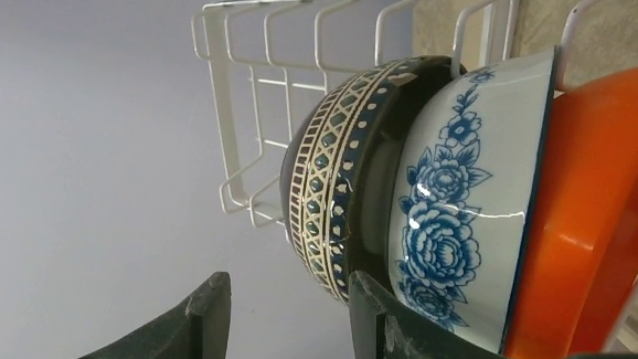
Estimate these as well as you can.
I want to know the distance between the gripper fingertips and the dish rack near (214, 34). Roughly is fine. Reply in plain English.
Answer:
Distance is 23 cm.
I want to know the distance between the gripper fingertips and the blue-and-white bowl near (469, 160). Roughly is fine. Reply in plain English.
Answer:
Distance is 7 cm.
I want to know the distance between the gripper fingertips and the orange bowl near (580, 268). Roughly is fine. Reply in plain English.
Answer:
Distance is 8 cm.
